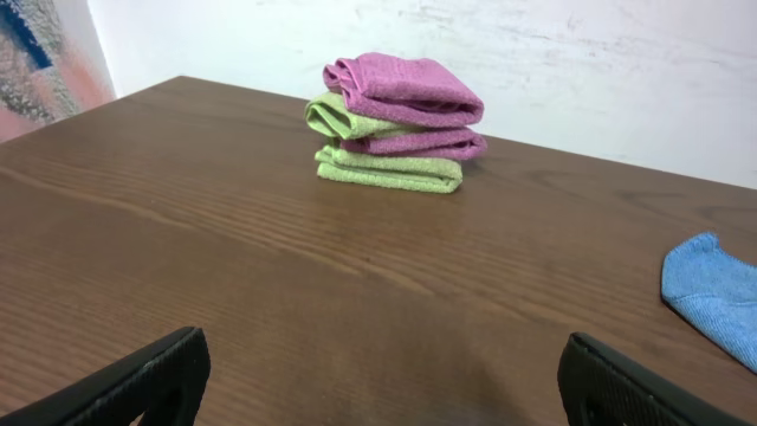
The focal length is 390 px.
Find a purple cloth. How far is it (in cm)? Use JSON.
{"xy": [400, 90], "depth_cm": 36.8}
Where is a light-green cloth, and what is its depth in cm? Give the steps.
Location: (429, 175)
Endpoints: (316, 159), (462, 179)
Apparent size = sqrt((462 - 316)^2 + (179 - 159)^2) = 147 px
Real size ≈ 16.2 cm
Distance = focal length * real size / apparent size = 390 * 16.2 / 147 = 43.0 cm
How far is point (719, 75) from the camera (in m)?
0.502
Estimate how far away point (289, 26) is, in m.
0.628
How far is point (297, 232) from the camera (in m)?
0.360
